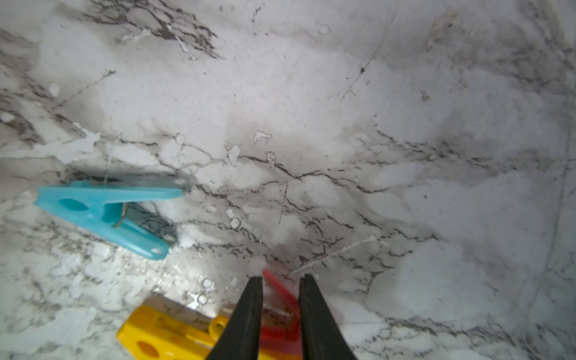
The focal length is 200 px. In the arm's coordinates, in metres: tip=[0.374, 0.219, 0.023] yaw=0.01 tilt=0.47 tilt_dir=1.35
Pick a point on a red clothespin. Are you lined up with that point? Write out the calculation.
Red clothespin: pixel (280, 293)
Where the gripper would land: (279, 277)
Error right in the picture ≈ 0.001 m
Error up in the picture ≈ -0.007 m
Picture right, in the arm's axes = (cos(yaw), sin(yaw)) = (cos(0.01), sin(0.01)) = (1.000, 0.010)
Picture up, in the arm's axes = (-sin(yaw), cos(yaw)) = (-0.010, 1.000)
Move = error right · picture right + error up · picture up = 0.001 · (1.000, 0.010) + (-0.007) · (-0.010, 1.000) = (0.001, -0.007) m
Target = tip + move = (0.374, 0.219) + (0.001, -0.007) = (0.375, 0.212) m
Distance to move = √(0.001² + (-0.007)²) = 0.007 m
Lined up (within 0.02 m)? 0.007 < 0.02, so yes
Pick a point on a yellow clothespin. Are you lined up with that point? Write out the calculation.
Yellow clothespin: pixel (162, 336)
Where the gripper would land: (279, 277)
Error right in the picture ≈ -0.055 m
Error up in the picture ≈ -0.018 m
Picture right, in the arm's axes = (cos(yaw), sin(yaw)) = (cos(0.01), sin(0.01)) = (1.000, 0.010)
Picture up, in the arm's axes = (-sin(yaw), cos(yaw)) = (-0.010, 1.000)
Move = error right · picture right + error up · picture up = -0.055 · (1.000, 0.010) + (-0.018) · (-0.010, 1.000) = (-0.055, -0.019) m
Target = tip + move = (0.374, 0.219) + (-0.055, -0.019) = (0.319, 0.200) m
Distance to move = √((-0.055)² + (-0.019)²) = 0.058 m
Lined up (within 0.02 m)? 0.058 ≥ 0.02, so no
